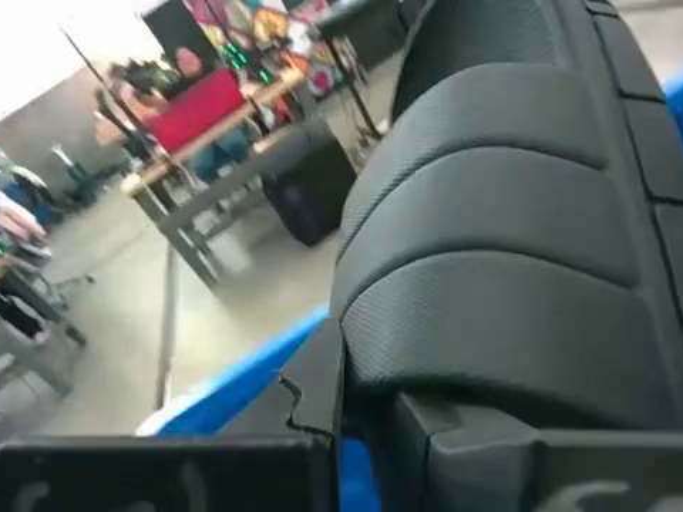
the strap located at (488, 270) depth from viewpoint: 8.0 centimeters
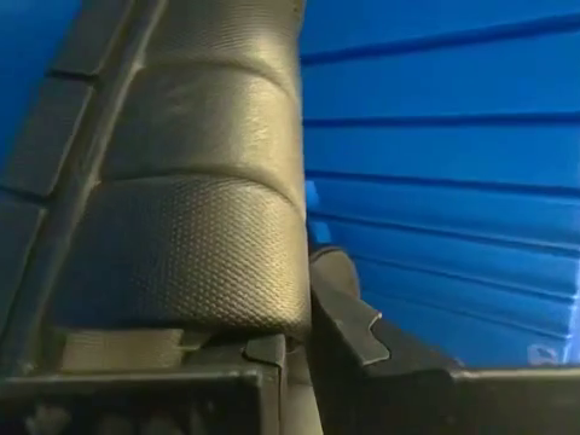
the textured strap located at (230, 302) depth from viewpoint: 6.9 centimeters
